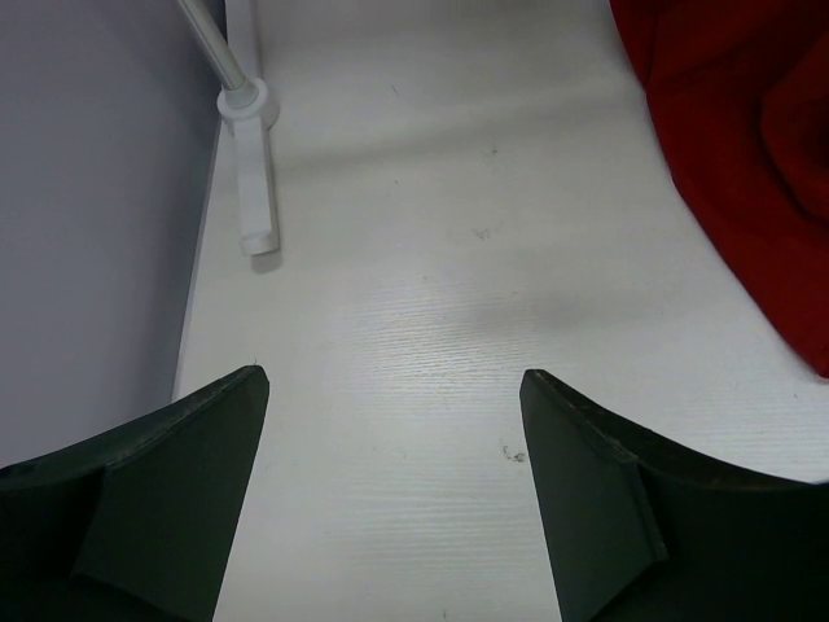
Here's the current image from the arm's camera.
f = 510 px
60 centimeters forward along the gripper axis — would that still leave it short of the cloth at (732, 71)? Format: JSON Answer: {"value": false}
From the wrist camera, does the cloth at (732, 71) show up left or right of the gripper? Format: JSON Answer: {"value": "right"}
